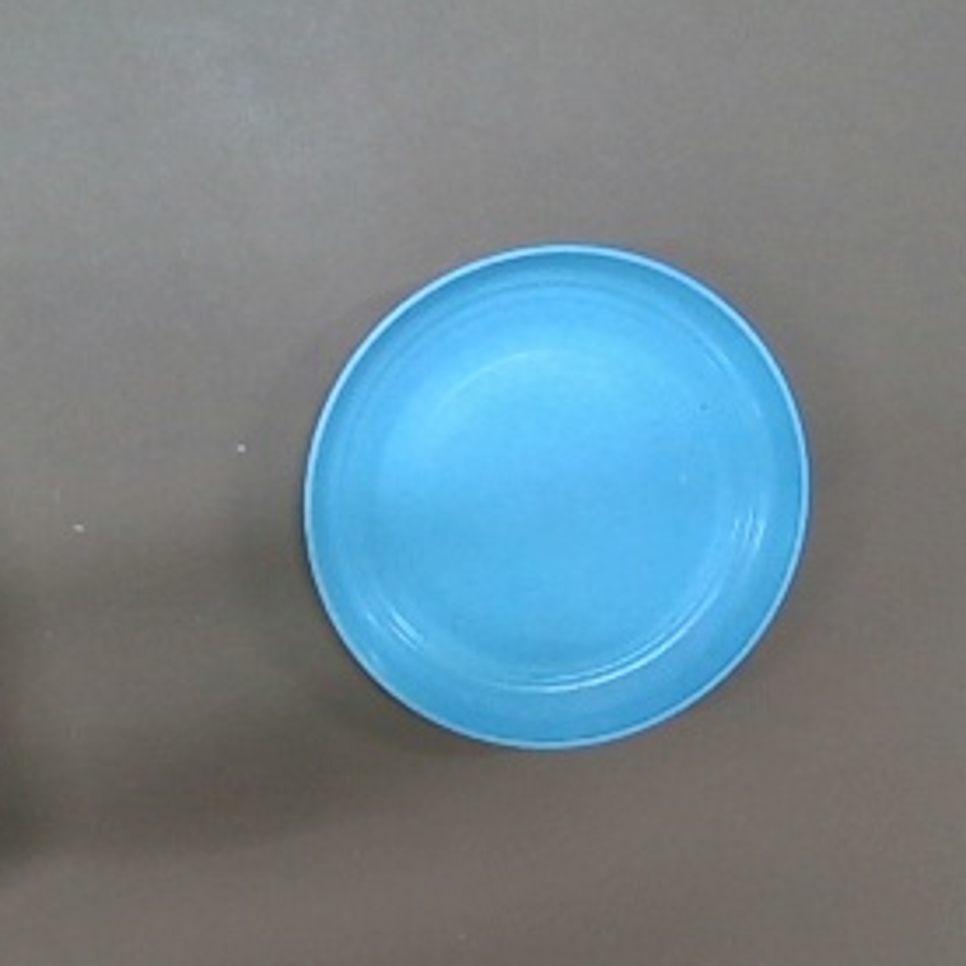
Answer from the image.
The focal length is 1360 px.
> Is the blue plate at pixel (558,474) more than 100 mm wide, edge to edge?
yes
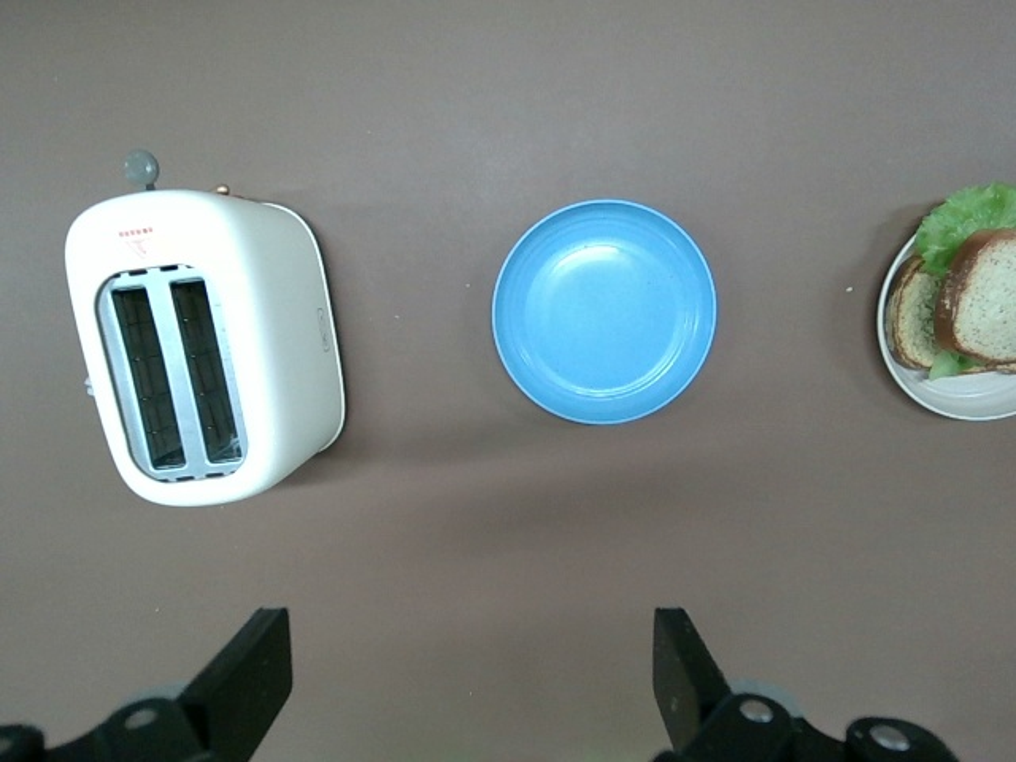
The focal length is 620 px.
> Is the toaster at pixel (202,305) more than 100 mm wide, edge to edge?
yes
